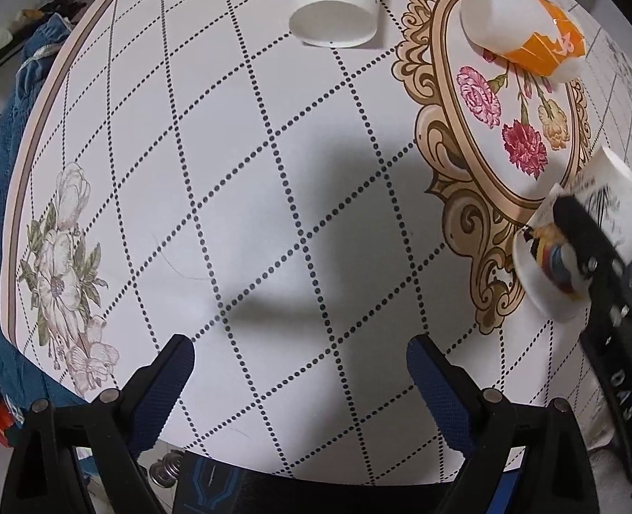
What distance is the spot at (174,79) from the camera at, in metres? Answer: ~0.225 metres.
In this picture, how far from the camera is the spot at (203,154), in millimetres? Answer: ~233 millimetres.
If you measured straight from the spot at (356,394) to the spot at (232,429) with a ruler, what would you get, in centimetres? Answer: ~13.6 centimetres.
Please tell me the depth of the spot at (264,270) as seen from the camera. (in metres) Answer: ~0.239 metres.
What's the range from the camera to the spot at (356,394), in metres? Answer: ~0.246 metres.
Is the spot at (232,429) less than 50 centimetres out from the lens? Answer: Yes.
